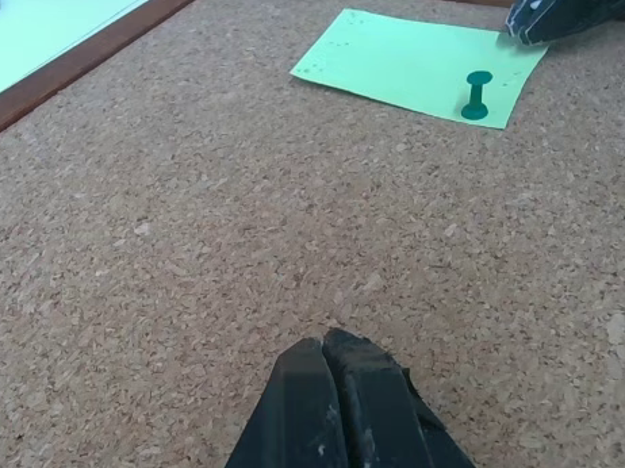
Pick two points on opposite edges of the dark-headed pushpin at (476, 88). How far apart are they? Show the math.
True size ≈ 1.6 cm
Edges: (473, 120), (479, 70)
Size in the image = √((479 - 473)² + (120 - 70)²) = 50 px
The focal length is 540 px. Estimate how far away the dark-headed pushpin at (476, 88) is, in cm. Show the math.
Depth = focal length · true size / size in the image = 540 · 1.6 / 50 = 17.3 cm
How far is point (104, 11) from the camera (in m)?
0.279
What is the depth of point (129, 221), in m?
0.140
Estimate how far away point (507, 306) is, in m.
0.112
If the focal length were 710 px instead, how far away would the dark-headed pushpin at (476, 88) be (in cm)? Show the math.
Depth = focal length · true size / size in the image = 710 · 1.6 / 50 = 22.7 cm
